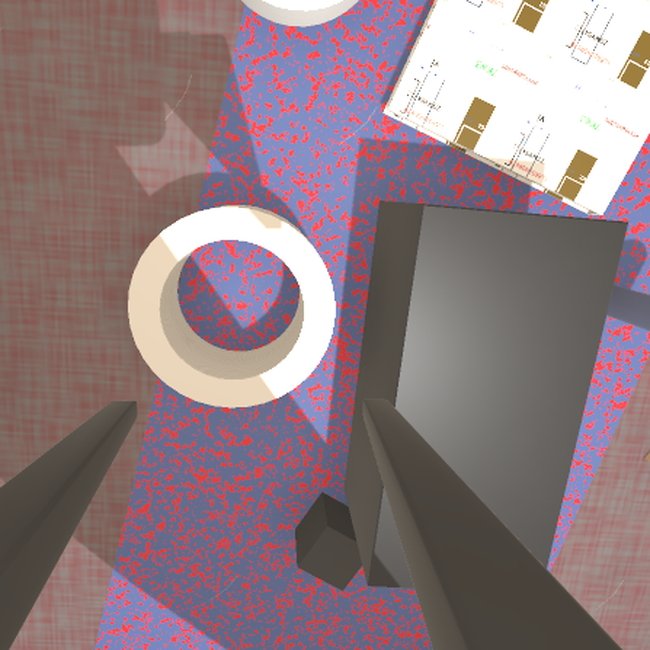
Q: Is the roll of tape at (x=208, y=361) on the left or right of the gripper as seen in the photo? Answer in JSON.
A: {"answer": "left"}
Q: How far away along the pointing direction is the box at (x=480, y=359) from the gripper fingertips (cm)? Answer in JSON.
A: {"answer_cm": 8.1}
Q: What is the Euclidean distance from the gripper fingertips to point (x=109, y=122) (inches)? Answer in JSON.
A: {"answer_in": 8.3}
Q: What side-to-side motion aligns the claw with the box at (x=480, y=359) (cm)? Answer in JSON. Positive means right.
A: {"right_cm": 10.1}
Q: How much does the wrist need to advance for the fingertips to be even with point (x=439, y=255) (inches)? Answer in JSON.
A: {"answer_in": 3.2}
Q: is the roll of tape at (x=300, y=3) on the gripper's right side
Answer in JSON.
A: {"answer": true}
